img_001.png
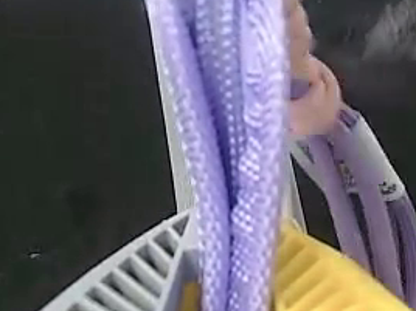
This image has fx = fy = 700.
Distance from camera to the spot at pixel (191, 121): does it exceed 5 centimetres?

Yes

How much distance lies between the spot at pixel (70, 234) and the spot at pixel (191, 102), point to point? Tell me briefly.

roughly 21.2 centimetres

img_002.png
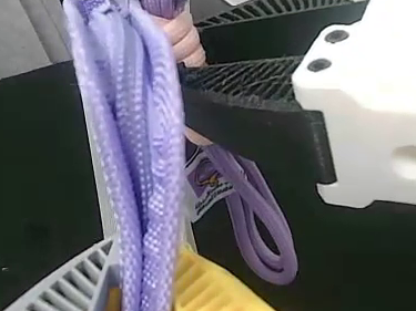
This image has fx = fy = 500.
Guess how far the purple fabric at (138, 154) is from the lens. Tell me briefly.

Roughly 11.2 centimetres.

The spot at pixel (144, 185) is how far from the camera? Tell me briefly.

Estimated at 11.1 centimetres.

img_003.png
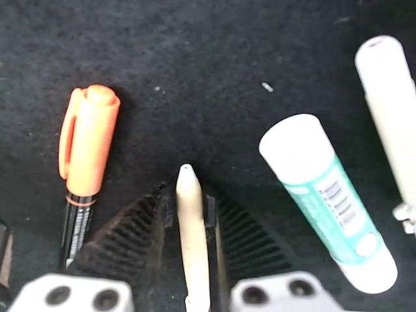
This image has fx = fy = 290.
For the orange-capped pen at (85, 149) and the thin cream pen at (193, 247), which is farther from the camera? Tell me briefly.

The thin cream pen, I'd say.

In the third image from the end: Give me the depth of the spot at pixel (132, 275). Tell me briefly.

11.7 centimetres from the camera.

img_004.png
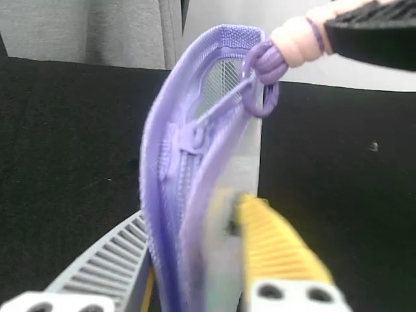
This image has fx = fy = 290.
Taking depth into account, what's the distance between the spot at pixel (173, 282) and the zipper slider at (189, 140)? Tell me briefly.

Just about 5.1 centimetres.

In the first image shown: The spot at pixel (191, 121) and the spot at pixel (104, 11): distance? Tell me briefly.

Around 34.2 centimetres.

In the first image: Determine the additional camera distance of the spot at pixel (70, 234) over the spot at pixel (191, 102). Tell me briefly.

Around 20.0 centimetres, I think.

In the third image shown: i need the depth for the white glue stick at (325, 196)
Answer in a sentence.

It's 9.0 centimetres away.

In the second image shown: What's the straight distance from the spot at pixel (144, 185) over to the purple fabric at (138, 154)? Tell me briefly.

Around 0.7 centimetres.

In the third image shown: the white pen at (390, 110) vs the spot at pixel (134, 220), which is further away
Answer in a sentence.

The spot at pixel (134, 220) is the more distant one.

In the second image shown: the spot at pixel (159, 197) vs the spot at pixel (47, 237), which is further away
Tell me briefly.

Looks like the spot at pixel (47, 237).

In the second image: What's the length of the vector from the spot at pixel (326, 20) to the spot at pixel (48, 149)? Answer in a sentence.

My estimate is 25.8 centimetres.

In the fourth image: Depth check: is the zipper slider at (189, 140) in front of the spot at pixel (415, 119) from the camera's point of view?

Yes

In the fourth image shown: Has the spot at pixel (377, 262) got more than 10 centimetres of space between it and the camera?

Yes

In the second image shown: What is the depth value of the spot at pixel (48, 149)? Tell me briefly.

37.4 centimetres from the camera.

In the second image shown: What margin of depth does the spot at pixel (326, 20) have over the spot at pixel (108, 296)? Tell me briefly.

6.8 centimetres more distance.

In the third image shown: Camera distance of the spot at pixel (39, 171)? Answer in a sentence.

It's about 11.2 centimetres away.

